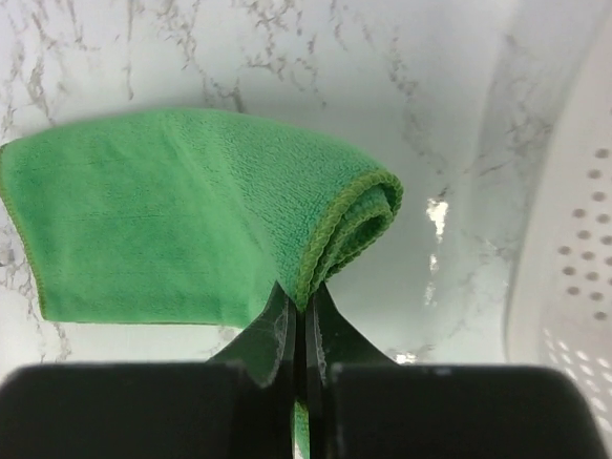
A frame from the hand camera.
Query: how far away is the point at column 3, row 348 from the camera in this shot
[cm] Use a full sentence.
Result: From the lens, the point at column 3, row 348 is about 34.9 centimetres away.
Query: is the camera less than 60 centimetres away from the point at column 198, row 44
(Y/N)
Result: Y
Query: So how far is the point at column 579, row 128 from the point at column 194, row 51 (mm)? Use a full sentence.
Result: The direct distance between the point at column 579, row 128 and the point at column 194, row 51 works out to 219 millimetres.
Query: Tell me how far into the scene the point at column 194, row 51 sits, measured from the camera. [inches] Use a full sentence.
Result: The point at column 194, row 51 sits 9.8 inches from the camera.
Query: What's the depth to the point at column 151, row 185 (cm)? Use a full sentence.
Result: The point at column 151, row 185 appears at a camera distance of 25.6 centimetres.
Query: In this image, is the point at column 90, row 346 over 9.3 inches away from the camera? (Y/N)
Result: Y
